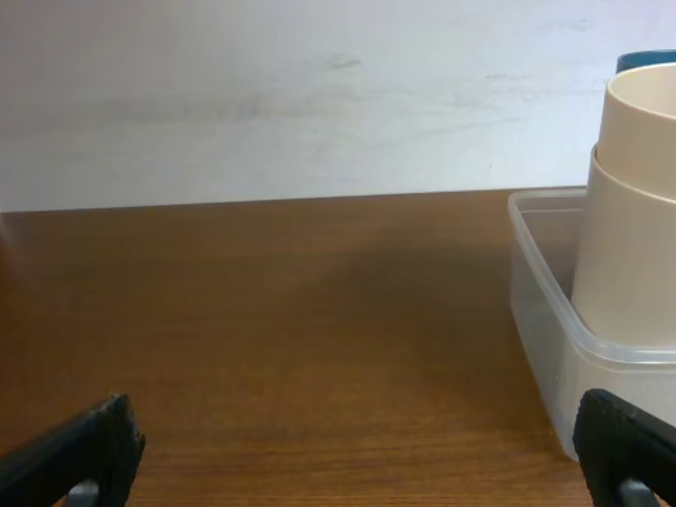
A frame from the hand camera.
(1) In terms of distance from the camera, does the surface at (106, 64) exceed the container at pixel (545, 338)?
[a] No
[b] Yes
Solution: b
(2) In terms of distance from the camera, does the surface at (110, 465) exceed the surface at (482, 261)?
[a] Yes
[b] No
Solution: b
(3) In terms of distance from the camera, does the surface at (137, 357) exceed the surface at (655, 119)?
[a] Yes
[b] No
Solution: a
(4) Distance of the surface at (228, 135) from the lens?
[a] 506 cm
[b] 61 cm
[c] 250 cm
[d] 123 cm
Solution: b
